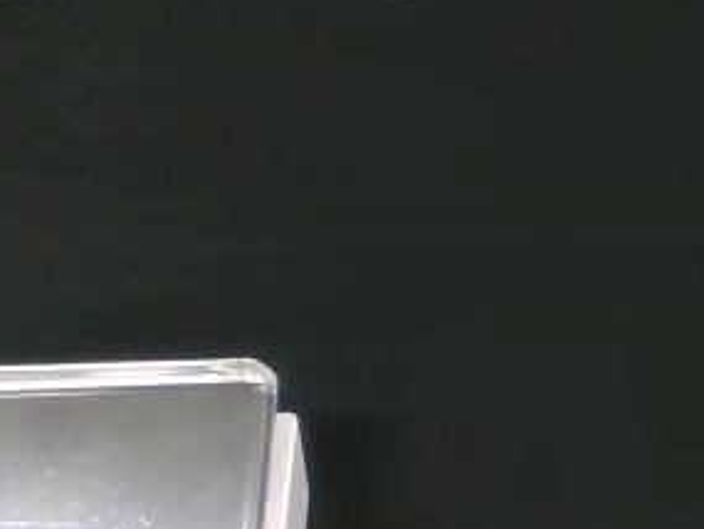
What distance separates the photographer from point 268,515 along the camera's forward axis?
593mm

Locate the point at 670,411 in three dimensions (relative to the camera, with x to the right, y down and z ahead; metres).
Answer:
(0.150, 0.070, 0.700)

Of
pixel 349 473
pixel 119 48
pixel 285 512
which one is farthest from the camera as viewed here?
pixel 119 48

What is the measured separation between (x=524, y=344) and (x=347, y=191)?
0.161 m

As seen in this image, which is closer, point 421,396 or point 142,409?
point 142,409

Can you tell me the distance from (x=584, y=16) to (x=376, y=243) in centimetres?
27.3

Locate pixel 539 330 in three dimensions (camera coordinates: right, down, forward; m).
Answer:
(0.094, 0.033, 0.750)

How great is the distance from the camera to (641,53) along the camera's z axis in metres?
0.952

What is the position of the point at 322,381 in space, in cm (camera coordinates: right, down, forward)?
(-1.4, 5.7, 73.0)

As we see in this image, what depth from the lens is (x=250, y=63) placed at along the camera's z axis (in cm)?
96.0

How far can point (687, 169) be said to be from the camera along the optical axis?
0.850m

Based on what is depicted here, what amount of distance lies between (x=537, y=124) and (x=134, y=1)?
29.9 cm

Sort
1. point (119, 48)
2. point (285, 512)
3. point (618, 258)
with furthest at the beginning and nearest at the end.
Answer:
point (119, 48)
point (618, 258)
point (285, 512)

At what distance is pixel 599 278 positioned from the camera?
78.0cm

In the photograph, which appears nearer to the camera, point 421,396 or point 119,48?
point 421,396

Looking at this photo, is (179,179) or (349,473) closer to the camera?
(349,473)

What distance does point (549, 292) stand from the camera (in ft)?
2.531

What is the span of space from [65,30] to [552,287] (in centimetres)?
39.6

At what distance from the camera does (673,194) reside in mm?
834

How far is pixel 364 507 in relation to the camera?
26.17 inches

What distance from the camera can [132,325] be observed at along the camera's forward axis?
0.770 metres

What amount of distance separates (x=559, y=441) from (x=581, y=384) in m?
0.041

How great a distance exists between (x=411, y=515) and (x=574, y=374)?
0.387 feet
